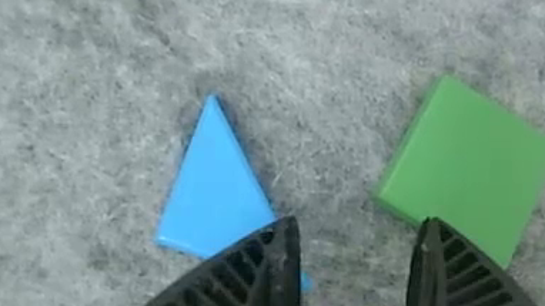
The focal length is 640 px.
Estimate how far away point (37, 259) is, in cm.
13.5
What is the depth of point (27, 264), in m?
0.135
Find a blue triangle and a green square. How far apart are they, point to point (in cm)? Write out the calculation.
Blue triangle: at (216, 194), depth ≈ 14.0 cm
Green square: at (468, 167), depth ≈ 15.3 cm
Offset in the image plane ≈ 5.8 cm
Depth offset = 15.3 - 14.0 = 1.3 cm
Straight-line distance = √(offset in the image plane² + depth offset²) = √(5.8² + 1.3²) = 5.9 cm
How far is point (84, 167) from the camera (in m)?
0.141
